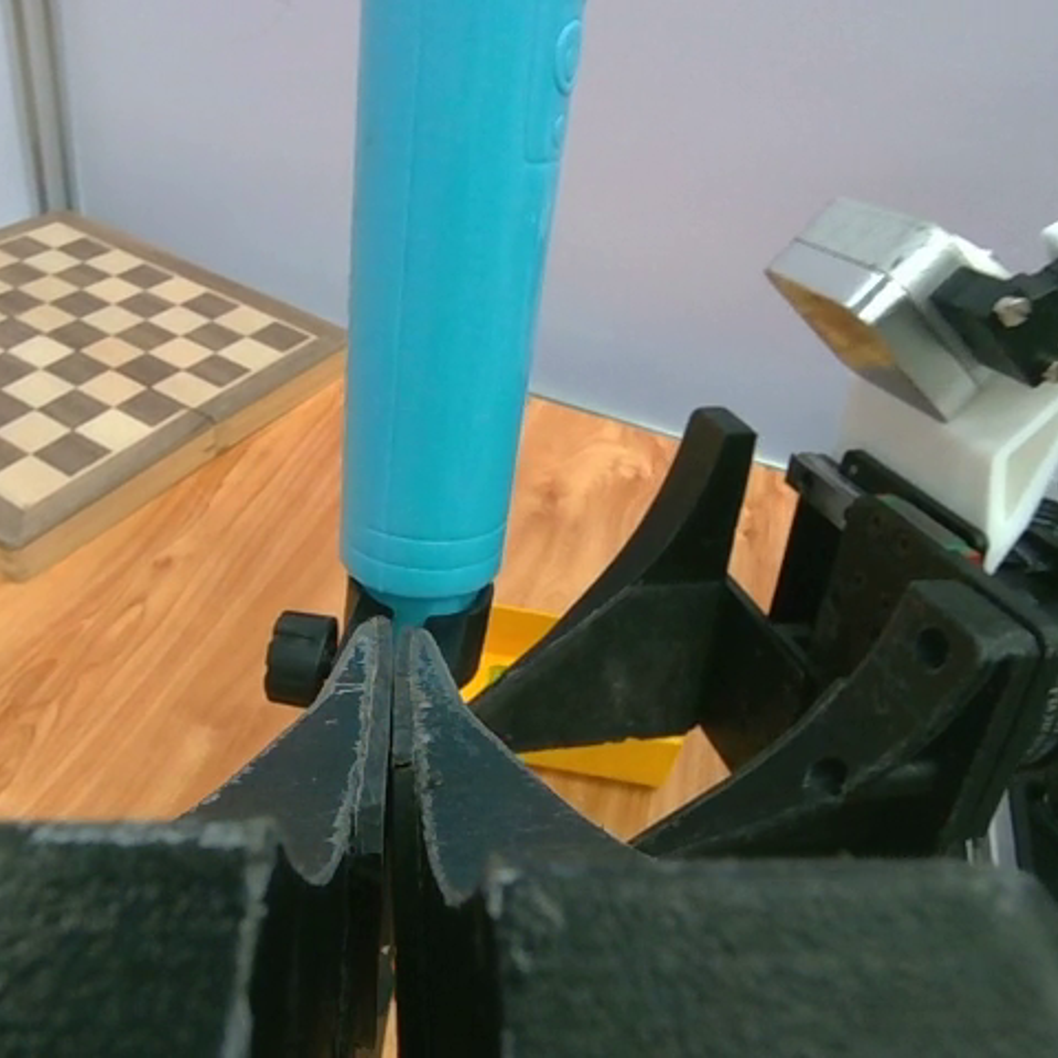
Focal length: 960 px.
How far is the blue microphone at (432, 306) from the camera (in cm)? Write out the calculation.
Physical size ≈ 2.8 cm
Edges: (352, 303), (537, 311)
Apparent size = √((537 - 352)² + (311 - 303)²) = 185 px
Distance = focal length × physical size / apparent size = 960 × 2.8 / 185 = 14.5 cm
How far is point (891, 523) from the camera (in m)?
0.201
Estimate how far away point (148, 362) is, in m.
0.545
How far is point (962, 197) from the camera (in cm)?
57.0
